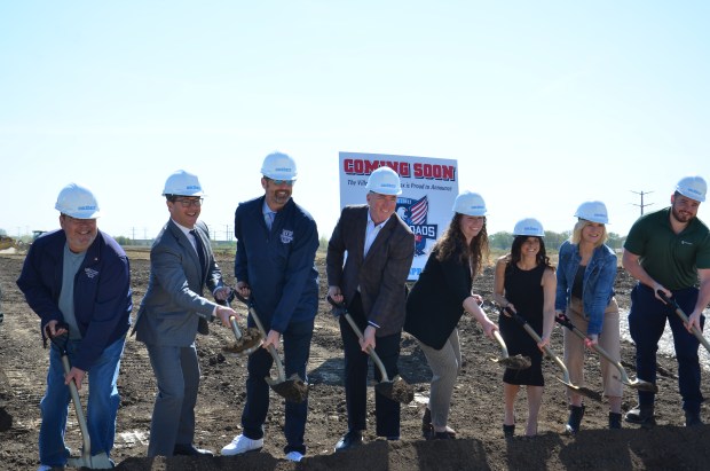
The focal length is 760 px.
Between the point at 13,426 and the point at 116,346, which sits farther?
the point at 13,426

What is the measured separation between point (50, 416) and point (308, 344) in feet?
5.93

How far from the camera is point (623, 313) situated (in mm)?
14578

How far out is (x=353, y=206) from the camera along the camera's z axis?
585cm

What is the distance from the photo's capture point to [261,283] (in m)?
5.45

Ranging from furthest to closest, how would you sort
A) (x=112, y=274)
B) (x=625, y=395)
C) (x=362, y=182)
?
(x=362, y=182)
(x=625, y=395)
(x=112, y=274)

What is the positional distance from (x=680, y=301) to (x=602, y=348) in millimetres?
898

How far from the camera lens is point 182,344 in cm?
518

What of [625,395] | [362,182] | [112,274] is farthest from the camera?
[362,182]

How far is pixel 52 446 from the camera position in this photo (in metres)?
5.02

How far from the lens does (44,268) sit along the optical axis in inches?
193

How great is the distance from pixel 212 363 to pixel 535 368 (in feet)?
15.3

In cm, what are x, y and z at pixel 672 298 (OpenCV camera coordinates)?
(275, 55, 660)

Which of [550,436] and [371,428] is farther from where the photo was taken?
[371,428]

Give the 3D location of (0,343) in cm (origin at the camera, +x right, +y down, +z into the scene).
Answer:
(-509, 154, 1094)

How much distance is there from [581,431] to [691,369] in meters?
1.41

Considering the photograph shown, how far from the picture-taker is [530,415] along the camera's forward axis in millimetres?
6145

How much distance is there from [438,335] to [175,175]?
222cm

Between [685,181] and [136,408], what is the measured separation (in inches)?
214

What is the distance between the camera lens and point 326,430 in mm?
6828

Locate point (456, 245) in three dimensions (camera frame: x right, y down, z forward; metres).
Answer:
(0.76, 0.08, 5.69)

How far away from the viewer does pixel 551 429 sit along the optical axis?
7012mm
